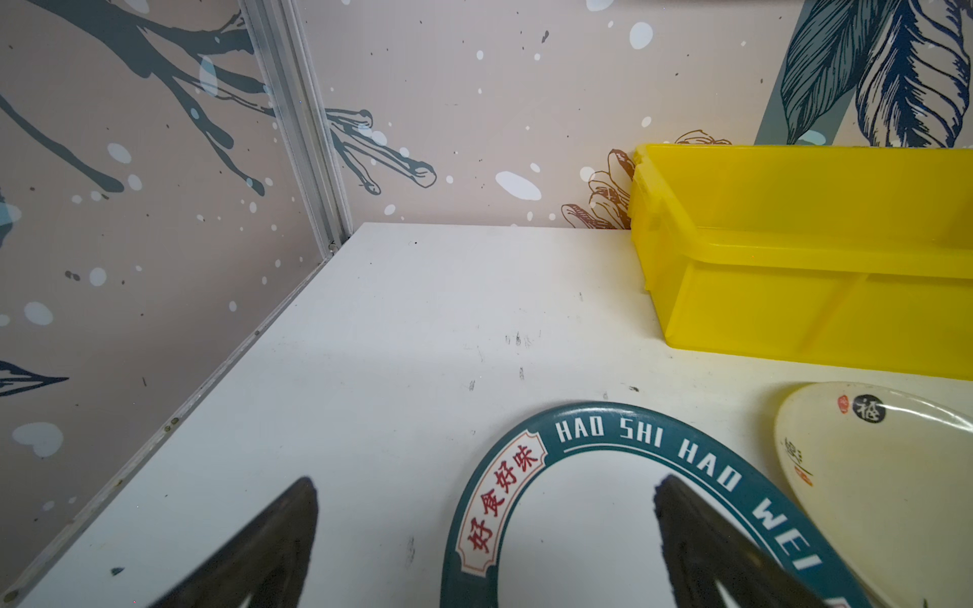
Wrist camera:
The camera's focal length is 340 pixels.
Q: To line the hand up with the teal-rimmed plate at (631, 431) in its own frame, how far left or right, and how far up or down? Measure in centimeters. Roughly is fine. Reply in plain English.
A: In the gripper's own frame, pointing the fingers straight at the teal-rimmed plate at (631, 431) calls for a shift of 9 centimeters to the right and 8 centimeters down.
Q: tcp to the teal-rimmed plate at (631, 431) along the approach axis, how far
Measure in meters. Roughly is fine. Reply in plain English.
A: In the pointing direction, the distance still to close between the jaws and the teal-rimmed plate at (631, 431) is 0.09 meters.
